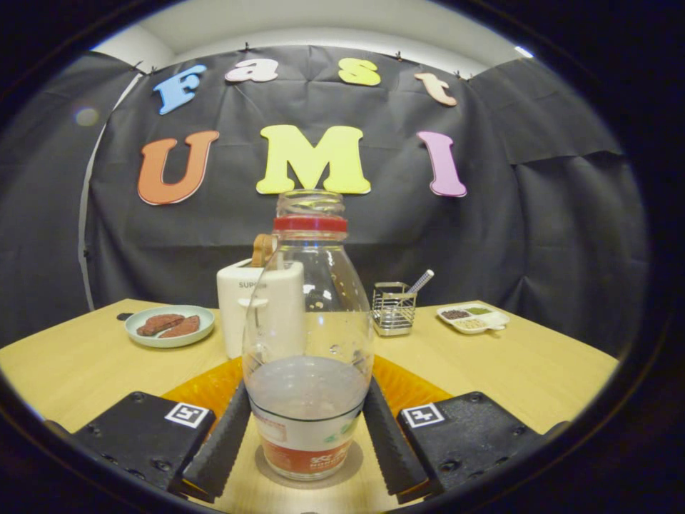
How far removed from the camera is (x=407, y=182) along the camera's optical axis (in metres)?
0.671

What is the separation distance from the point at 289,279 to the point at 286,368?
4.0 cm

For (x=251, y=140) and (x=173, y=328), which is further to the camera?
(x=251, y=140)

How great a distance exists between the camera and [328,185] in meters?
0.634

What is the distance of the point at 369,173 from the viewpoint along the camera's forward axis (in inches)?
25.82

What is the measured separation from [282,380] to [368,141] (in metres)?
0.764

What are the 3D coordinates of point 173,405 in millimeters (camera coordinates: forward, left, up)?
(51, 59, -63)

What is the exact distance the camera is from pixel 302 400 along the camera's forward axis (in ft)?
0.245

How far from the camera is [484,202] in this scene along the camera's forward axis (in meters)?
0.729

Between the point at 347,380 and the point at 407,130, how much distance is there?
33.93 inches

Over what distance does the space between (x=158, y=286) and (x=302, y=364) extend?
718 millimetres

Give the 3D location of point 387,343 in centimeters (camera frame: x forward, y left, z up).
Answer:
(36.5, -8.0, -16.3)

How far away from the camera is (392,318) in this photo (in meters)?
0.395

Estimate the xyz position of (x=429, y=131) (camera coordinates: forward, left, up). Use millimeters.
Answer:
(700, -338, 522)

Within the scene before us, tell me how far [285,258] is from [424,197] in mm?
687

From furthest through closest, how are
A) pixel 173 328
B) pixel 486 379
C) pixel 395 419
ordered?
pixel 173 328, pixel 486 379, pixel 395 419

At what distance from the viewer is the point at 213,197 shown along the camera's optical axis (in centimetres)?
57.9

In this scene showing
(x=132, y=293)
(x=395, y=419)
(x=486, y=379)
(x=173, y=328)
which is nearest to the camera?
(x=395, y=419)

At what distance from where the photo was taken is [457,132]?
0.718 metres

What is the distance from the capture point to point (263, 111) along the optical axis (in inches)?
24.07

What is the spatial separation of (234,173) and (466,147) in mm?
843

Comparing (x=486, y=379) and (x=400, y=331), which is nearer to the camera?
(x=486, y=379)

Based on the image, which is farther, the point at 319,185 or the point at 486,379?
the point at 319,185
